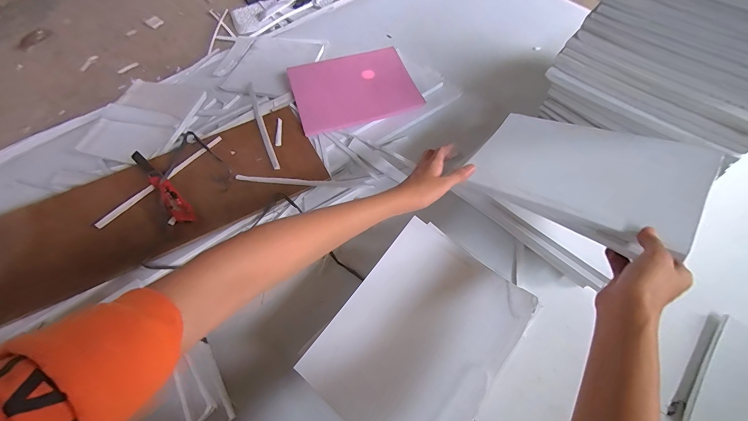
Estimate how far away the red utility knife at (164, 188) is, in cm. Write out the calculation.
Edges: (138, 151), (185, 222)
Physical size parallel to the image plane ≈ 16.4 cm
Size in pixels = √((185 - 138)² + (222 - 151)²) = 85 px
Focal length ≈ 330 px
Distance from the camera = focal length · physical size / size in pixels = 330 · 16.4 / 85 = 63.7 cm
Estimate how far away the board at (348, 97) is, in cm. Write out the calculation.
Edges: (295, 102), (411, 77)
Physical size parallel to the image plane ≈ 27.1 cm
Size in pixels = √((411 - 295)² + (102 - 77)²) = 119 px
Distance from the camera = focal length · physical size / size in pixels = 330 · 27.1 / 119 = 75.2 cm
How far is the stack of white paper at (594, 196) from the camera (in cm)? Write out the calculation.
Edges: (469, 162), (704, 204)
Physical size parallel to the image plane ≈ 32.7 cm
Size in pixels = √((704 - 469)² + (204 - 162)²) = 239 px
Distance from the camera = focal length · physical size / size in pixels = 330 · 32.7 / 239 = 45.2 cm
